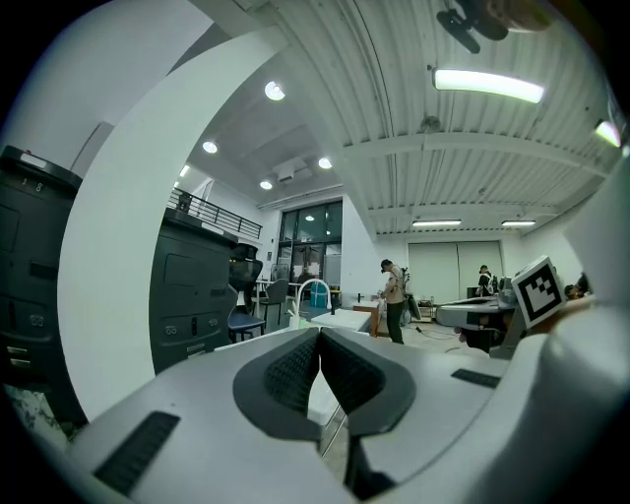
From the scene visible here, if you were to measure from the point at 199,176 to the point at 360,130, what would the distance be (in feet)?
20.305

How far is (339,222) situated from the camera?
230.19 inches

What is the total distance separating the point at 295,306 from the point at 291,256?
556.3 cm

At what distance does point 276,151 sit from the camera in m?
4.399

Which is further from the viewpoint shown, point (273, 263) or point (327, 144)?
point (273, 263)

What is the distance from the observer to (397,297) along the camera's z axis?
2314 mm

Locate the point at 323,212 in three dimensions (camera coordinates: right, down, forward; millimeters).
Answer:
(290, -1799, 6251)

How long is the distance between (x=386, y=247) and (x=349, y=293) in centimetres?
197.4

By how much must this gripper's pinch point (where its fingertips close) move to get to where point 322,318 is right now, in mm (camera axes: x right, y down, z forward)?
(45, 538, 1190)

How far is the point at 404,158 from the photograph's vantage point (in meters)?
1.763

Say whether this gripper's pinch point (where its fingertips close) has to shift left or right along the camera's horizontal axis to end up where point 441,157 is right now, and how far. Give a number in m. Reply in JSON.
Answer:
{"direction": "right", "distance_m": 1.752}

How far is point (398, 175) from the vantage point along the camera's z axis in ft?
6.990

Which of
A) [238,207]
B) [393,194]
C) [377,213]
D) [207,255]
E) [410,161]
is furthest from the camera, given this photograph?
[238,207]

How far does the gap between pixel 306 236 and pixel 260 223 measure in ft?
9.031

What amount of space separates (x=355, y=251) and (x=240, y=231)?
5018mm

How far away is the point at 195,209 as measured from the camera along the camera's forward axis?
471.0cm

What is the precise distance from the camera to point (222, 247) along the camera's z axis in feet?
2.420

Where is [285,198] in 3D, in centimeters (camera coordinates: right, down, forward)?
(-139.0, -253.1, 645.7)

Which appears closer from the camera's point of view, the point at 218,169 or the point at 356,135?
the point at 356,135

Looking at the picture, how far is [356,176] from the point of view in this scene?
87.14 inches

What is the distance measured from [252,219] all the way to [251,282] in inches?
242.86

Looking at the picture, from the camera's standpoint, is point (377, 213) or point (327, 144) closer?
point (327, 144)

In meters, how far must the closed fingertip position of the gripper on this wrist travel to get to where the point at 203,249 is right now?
0.741

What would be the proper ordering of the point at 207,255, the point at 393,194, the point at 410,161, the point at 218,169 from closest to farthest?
1. the point at 207,255
2. the point at 410,161
3. the point at 393,194
4. the point at 218,169

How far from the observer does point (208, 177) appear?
493.8 centimetres

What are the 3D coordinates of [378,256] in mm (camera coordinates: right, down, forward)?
(2063, 82, 4760)

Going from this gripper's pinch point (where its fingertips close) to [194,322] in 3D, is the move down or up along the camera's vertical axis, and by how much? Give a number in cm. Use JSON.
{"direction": "down", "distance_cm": 25.7}
